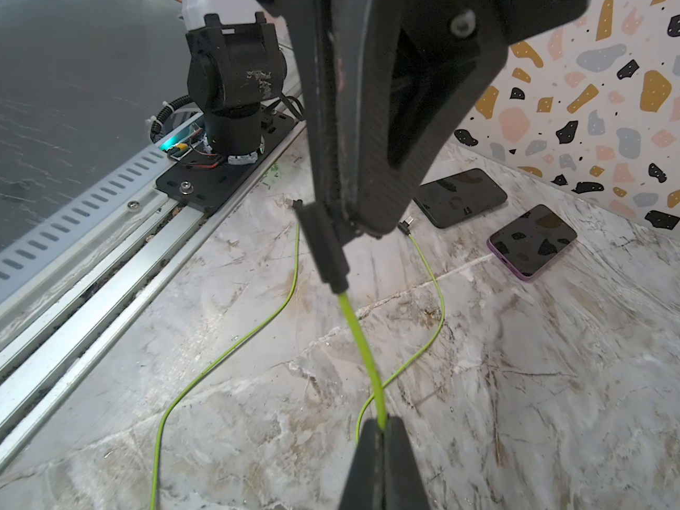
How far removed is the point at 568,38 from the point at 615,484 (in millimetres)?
548

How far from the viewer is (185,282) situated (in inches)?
13.79

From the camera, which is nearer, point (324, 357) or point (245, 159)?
point (324, 357)

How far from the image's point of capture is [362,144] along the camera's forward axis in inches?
3.11

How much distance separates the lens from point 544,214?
48.8 cm

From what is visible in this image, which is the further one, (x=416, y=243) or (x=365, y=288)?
(x=416, y=243)

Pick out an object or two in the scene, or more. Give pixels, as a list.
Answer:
- green cable [362, 344]

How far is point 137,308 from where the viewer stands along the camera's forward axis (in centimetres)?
33.0

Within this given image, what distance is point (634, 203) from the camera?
1.949 ft

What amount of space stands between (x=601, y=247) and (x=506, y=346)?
0.269 meters

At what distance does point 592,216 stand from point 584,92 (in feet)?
0.628

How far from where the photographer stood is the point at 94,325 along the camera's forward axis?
0.317 m

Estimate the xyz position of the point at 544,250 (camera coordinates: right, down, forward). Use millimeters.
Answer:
(278, -6, 446)

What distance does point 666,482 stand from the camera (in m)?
0.304

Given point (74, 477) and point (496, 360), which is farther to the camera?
point (496, 360)

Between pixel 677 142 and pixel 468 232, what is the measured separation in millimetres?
414

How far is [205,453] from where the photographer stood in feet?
0.902

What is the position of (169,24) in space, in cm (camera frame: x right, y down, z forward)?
(-28.4, -36.5, 61.9)
